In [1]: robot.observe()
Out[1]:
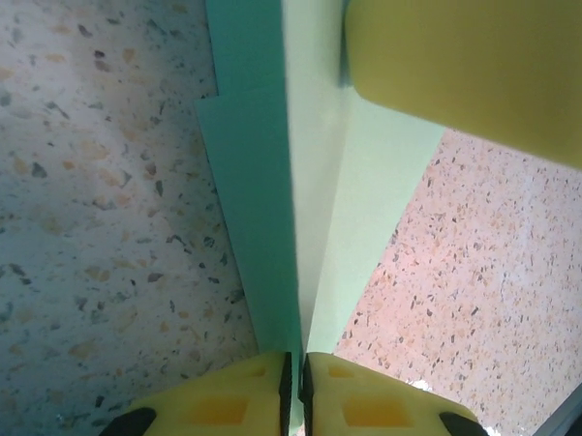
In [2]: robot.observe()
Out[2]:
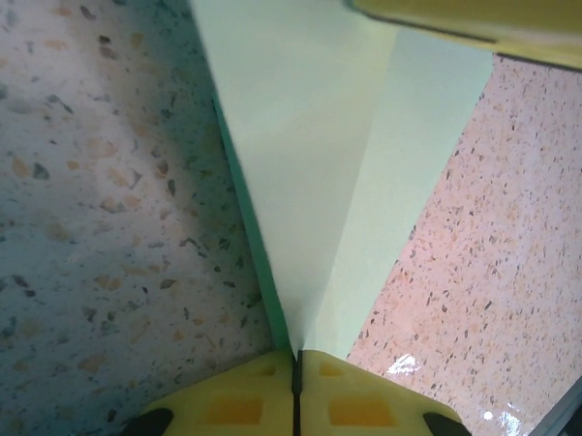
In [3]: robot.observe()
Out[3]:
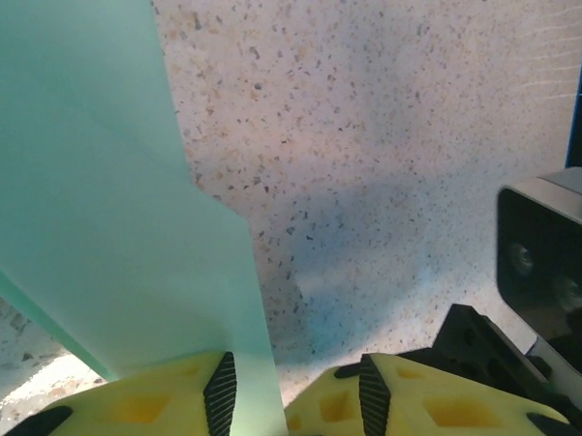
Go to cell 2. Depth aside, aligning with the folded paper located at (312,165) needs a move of 0.1 inches to the right and 1.9 inches up.
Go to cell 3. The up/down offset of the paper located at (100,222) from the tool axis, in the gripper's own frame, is 1.2 inches up.
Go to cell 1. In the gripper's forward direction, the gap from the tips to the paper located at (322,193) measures 1.1 inches.
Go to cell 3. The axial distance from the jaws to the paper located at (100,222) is 0.7 inches.
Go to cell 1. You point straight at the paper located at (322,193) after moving 0.2 inches to the right and 1.4 inches up.
